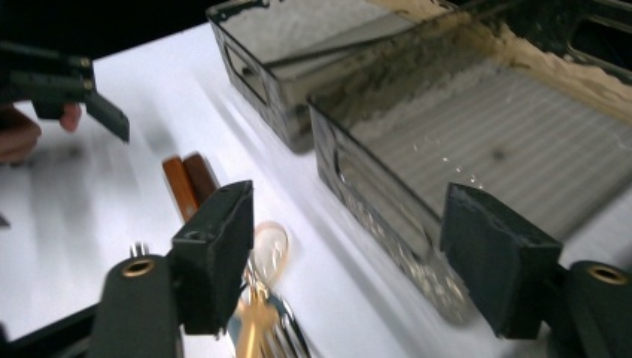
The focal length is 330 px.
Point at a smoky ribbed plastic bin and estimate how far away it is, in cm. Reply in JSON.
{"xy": [488, 106], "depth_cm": 29.9}
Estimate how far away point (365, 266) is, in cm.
21.2
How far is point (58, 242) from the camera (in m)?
0.246
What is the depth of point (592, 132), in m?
0.267
